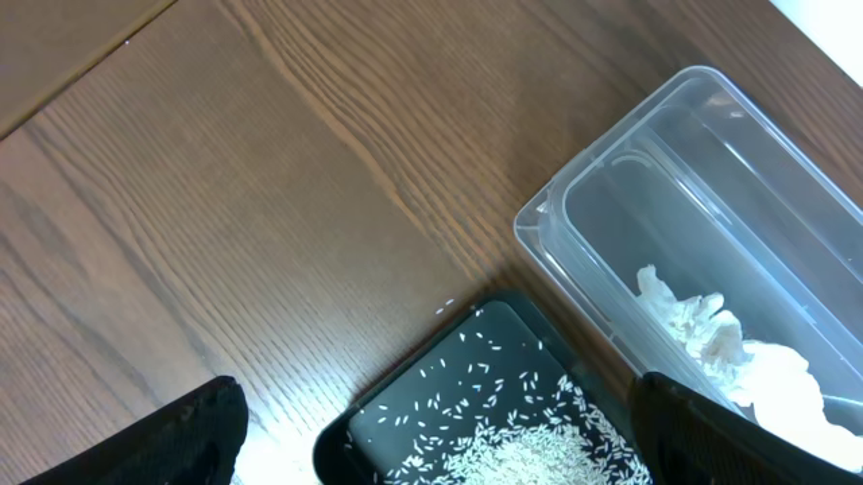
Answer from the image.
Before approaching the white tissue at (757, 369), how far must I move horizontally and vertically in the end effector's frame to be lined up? right 22.2 cm, then down 13.6 cm
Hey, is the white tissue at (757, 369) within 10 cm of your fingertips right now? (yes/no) no
